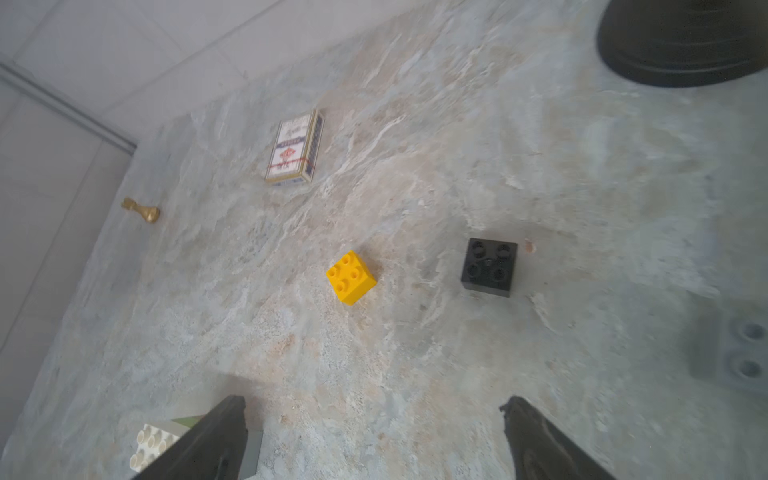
The gap from the gripper tips to the black brick is around 13.1 centimetres.
